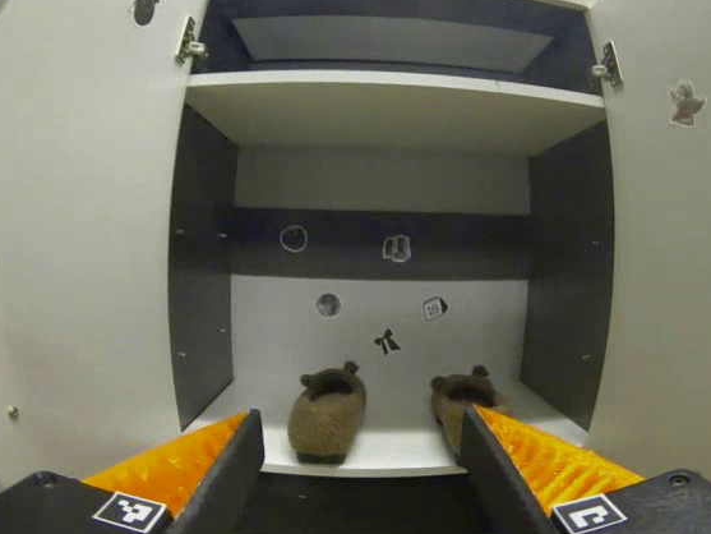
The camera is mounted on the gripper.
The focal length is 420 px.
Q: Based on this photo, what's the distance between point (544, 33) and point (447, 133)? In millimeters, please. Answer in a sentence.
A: Point (544, 33) and point (447, 133) are 237 mm apart.
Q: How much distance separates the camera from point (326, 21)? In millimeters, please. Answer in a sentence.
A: Relative to the camera, point (326, 21) sits at a depth of 476 mm.
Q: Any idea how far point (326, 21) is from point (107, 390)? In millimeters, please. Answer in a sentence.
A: The distance from point (326, 21) to point (107, 390) is 567 mm.
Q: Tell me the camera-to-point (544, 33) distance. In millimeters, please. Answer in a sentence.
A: Point (544, 33) has a depth from the camera of 455 mm.
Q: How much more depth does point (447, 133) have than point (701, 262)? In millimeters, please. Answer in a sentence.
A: Taking point (701, 262) as the reference, point (447, 133) is farther away by 265 mm.
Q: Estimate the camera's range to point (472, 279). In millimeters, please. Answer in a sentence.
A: Point (472, 279) is at a depth of 648 mm.
